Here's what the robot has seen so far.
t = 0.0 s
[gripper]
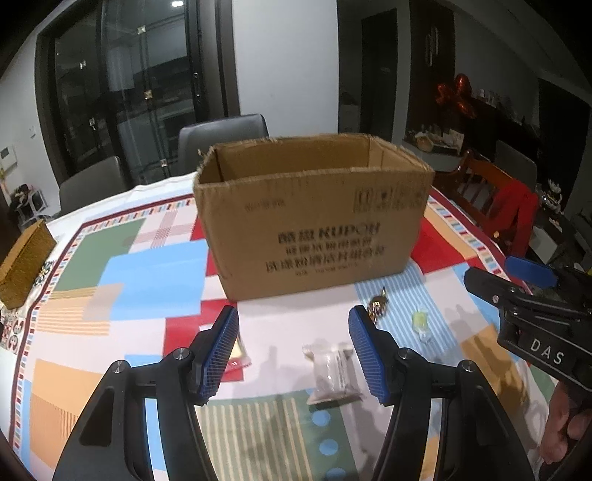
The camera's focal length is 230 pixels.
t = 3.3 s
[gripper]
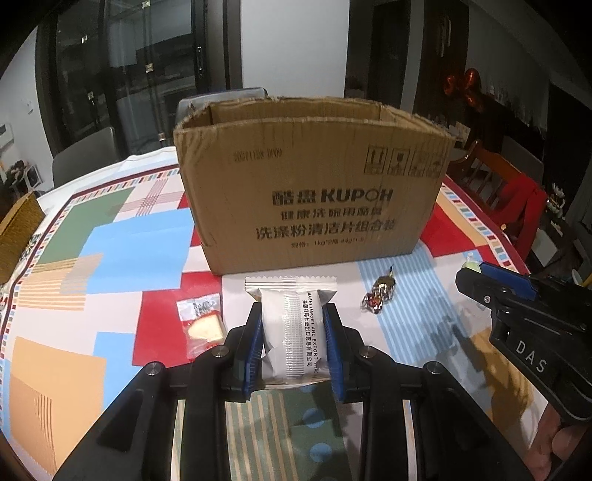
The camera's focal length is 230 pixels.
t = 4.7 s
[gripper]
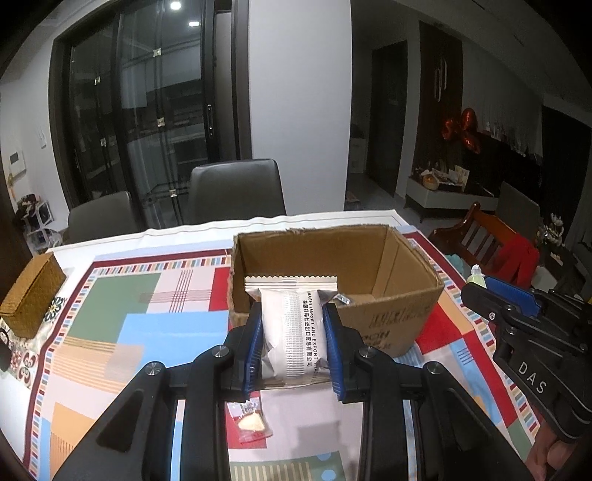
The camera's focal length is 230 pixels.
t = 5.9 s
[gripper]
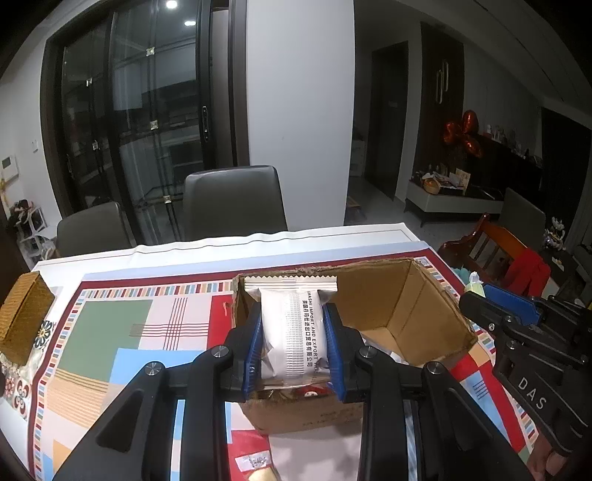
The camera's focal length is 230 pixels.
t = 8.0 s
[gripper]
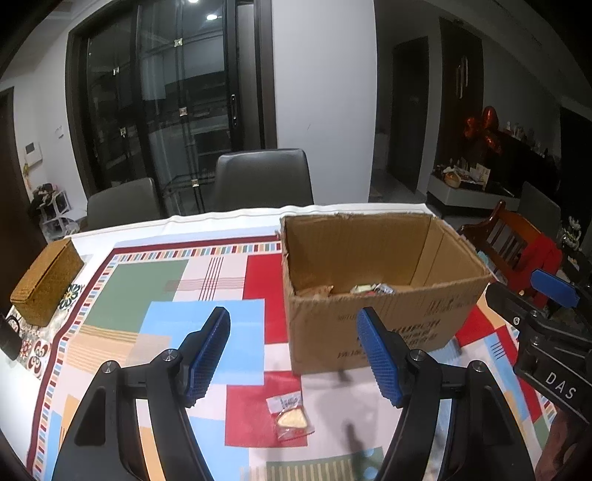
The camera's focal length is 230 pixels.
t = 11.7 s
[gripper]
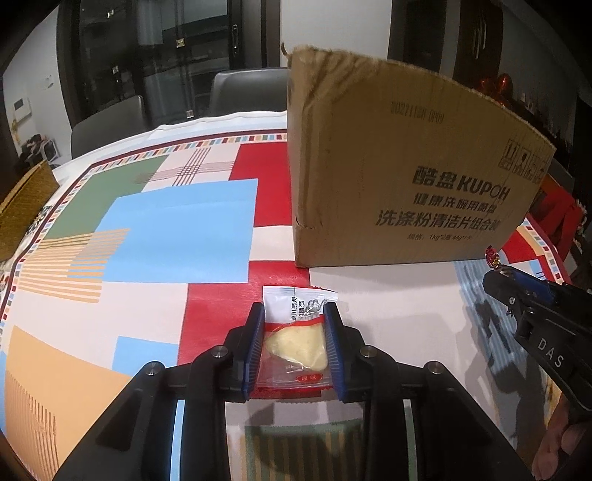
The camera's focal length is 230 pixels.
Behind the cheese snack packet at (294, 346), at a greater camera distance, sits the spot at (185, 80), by eight hundred seventy-seven millimetres.
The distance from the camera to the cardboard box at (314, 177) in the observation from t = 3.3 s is one hundred sixty-one millimetres.
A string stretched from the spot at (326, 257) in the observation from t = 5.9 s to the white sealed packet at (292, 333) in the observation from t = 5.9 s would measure four hundred forty-one millimetres.
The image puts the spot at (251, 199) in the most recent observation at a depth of two hundred forty-two millimetres.
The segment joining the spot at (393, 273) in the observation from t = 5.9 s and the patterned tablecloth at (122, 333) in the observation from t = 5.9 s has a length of four hundred eighty millimetres.
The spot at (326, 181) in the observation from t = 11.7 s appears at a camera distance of one hundred eighteen millimetres.
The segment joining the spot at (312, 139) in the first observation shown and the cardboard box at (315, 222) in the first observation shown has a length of one hundred fifty-four millimetres.
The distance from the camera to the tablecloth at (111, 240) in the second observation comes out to two hundred seventy-one millimetres.
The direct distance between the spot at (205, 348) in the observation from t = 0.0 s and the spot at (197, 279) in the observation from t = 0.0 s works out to two hundred thirty-nine millimetres.
